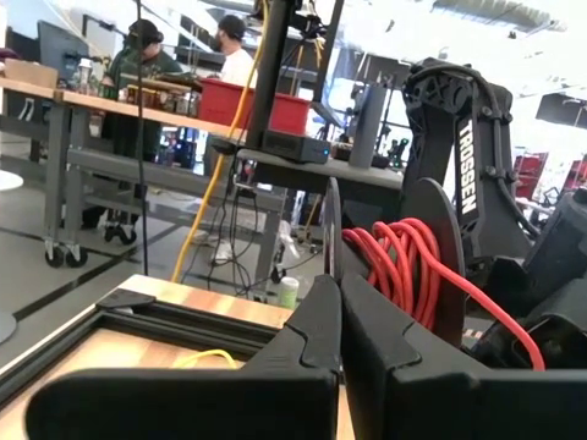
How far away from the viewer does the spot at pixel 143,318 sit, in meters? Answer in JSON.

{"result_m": 0.54}

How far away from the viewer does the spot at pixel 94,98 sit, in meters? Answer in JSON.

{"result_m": 2.09}

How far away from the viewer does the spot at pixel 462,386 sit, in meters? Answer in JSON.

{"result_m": 0.04}

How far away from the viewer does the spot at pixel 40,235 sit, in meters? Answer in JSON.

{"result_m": 2.66}

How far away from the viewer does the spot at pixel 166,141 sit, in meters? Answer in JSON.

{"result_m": 2.79}

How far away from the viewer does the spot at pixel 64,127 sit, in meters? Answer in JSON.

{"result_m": 2.20}

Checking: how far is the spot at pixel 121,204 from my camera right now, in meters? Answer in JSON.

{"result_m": 2.49}

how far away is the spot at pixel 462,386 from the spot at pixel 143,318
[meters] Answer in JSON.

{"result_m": 0.56}

